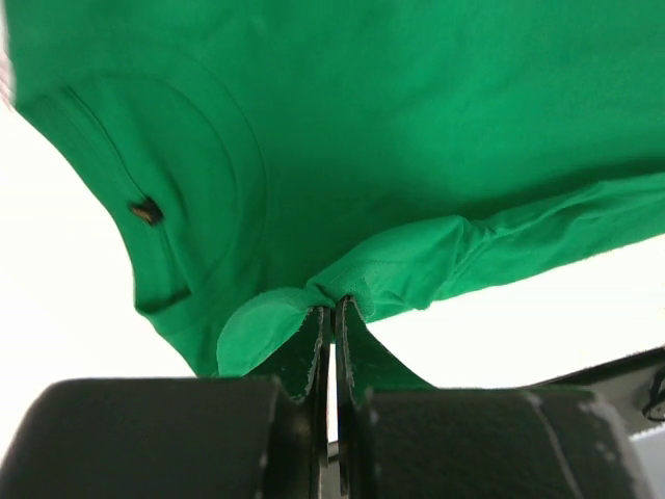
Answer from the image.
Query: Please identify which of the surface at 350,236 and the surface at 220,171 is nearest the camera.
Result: The surface at 220,171.
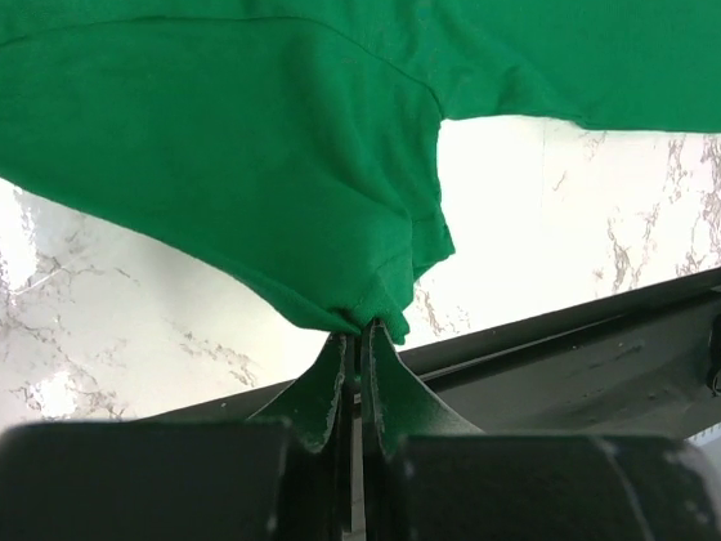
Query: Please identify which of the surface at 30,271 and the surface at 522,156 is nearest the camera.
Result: The surface at 30,271.
